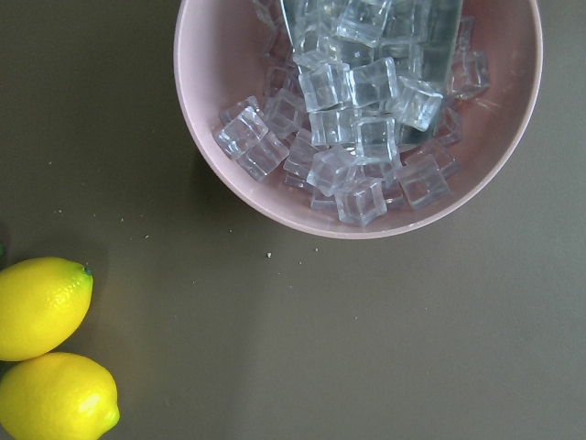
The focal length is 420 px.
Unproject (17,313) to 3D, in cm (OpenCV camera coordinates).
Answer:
(-18.7, 6.4, 28.5)

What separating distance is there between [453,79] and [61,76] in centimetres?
29.7

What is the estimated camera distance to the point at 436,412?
338 mm

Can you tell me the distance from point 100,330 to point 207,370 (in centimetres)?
9.4

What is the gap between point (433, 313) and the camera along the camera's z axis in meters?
0.34

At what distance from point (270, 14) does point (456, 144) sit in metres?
0.15

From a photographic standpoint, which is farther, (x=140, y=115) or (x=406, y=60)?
(x=140, y=115)

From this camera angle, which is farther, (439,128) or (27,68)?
(27,68)

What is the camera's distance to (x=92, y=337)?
1.136 ft

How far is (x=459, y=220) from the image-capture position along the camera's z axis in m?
0.33

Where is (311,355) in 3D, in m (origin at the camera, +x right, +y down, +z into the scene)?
(0.014, 0.110, 0.340)

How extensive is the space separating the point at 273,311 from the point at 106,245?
145 mm

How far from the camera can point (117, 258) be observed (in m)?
0.34

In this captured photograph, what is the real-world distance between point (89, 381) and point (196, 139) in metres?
0.20

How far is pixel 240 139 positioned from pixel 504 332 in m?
0.25

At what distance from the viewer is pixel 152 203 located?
0.34m

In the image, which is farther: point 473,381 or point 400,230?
point 473,381

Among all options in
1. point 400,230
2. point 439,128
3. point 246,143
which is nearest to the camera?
point 400,230

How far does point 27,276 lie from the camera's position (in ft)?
0.97

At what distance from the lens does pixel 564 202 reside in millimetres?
327

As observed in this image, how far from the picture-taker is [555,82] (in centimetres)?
32.4

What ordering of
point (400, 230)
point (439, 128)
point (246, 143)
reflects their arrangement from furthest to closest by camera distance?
point (439, 128) > point (246, 143) > point (400, 230)

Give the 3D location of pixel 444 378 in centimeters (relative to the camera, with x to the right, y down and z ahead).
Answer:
(11.9, 12.7, 33.6)
